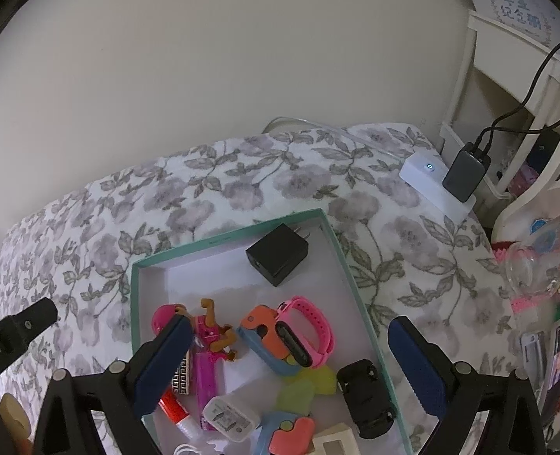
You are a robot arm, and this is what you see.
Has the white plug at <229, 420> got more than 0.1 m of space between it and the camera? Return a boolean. true
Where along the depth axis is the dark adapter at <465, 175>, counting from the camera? 22.3 cm
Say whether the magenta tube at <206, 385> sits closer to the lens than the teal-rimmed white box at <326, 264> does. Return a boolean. true
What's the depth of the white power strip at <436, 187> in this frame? 27.1 cm
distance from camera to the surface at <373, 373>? 16.3 cm
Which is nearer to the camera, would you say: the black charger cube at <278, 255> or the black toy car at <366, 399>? the black toy car
